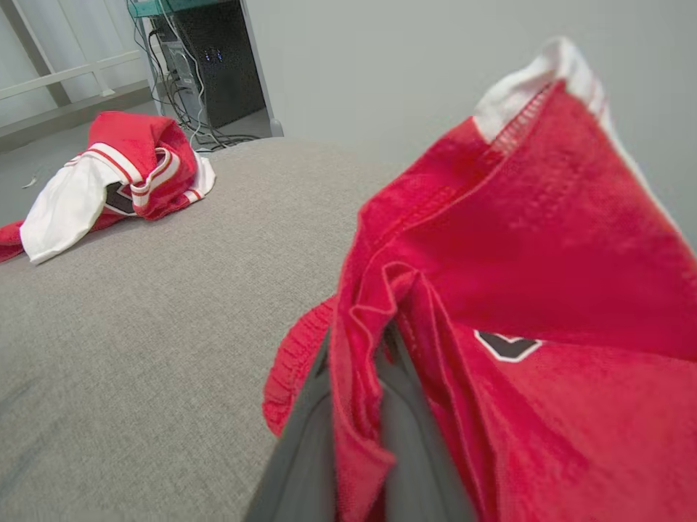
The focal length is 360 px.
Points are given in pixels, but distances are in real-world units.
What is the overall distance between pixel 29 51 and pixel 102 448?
8.096 feet

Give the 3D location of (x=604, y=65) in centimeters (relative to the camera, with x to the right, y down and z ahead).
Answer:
(31.8, -24.4, 44.7)

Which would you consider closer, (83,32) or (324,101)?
(324,101)

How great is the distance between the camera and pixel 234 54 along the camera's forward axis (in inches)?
60.21

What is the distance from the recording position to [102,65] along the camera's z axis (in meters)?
2.008

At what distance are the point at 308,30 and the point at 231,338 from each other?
2.417ft

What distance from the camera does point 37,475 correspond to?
0.550 ft

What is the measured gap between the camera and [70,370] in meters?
0.214

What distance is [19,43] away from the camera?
5.800 feet

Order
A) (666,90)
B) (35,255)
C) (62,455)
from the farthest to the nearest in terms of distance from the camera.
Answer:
(666,90)
(35,255)
(62,455)

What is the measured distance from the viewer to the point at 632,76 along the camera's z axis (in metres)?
0.430

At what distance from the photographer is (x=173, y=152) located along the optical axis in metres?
0.349

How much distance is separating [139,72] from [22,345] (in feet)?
7.868

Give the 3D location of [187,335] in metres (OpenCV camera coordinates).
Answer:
(-0.099, 0.046, 0.219)

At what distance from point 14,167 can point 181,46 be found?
39.38 inches

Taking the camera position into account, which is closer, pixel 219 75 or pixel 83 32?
pixel 219 75

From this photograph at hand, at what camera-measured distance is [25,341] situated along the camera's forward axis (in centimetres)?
24.4
